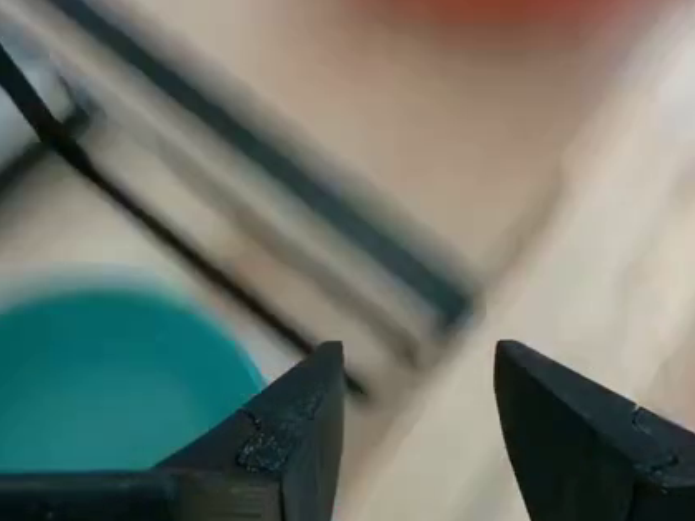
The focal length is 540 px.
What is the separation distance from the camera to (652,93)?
0.366 metres

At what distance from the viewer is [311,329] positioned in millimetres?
292

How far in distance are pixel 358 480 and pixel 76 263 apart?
0.620 feet

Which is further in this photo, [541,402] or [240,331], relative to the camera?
[240,331]

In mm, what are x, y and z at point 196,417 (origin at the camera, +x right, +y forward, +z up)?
(-73, 261, -76)

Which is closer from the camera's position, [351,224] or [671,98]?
[351,224]

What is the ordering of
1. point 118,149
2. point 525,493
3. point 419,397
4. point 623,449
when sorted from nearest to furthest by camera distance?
point 623,449, point 525,493, point 419,397, point 118,149

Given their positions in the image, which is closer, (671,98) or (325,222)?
(325,222)

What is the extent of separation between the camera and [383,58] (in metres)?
0.361

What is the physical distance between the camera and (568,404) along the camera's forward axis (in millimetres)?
74

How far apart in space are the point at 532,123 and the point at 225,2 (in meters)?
0.221

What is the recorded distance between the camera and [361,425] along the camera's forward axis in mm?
275

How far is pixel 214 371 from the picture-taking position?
0.784ft

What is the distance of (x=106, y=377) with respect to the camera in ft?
0.862

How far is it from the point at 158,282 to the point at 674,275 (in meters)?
0.304

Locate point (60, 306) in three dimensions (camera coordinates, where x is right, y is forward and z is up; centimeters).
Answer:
(-11.9, 22.7, -1.9)

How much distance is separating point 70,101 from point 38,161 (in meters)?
0.043

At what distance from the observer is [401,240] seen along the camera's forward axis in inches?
12.38

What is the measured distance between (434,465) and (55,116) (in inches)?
11.57

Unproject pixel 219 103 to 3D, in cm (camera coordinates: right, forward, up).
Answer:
(-7.9, 33.9, 9.8)

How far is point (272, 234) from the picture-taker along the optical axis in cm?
31.1

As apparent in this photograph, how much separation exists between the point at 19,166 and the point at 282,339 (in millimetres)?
181

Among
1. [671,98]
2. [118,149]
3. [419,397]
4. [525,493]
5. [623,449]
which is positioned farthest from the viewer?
[671,98]
